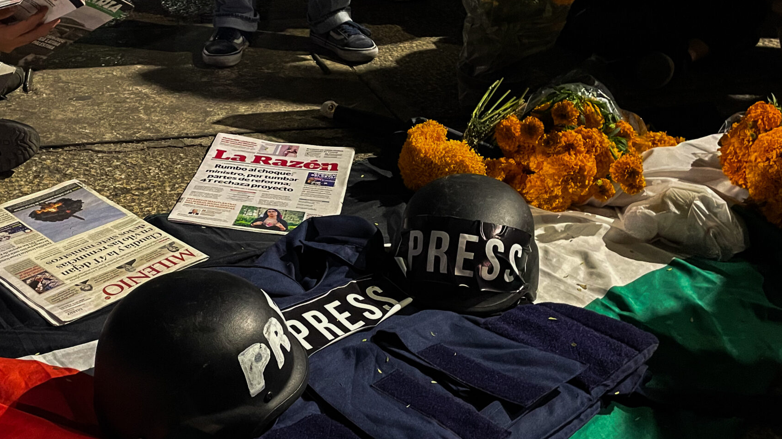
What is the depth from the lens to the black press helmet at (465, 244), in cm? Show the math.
Edge pixels: (393, 250), (537, 250)
Actual size across the line of sight ≈ 29.3 cm
Apparent size = 537 − 393 = 144 px
Focal length ≈ 840 px
Distance = focal length × actual size ÷ apparent size = 840 × 29.3 ÷ 144 = 170.9 cm
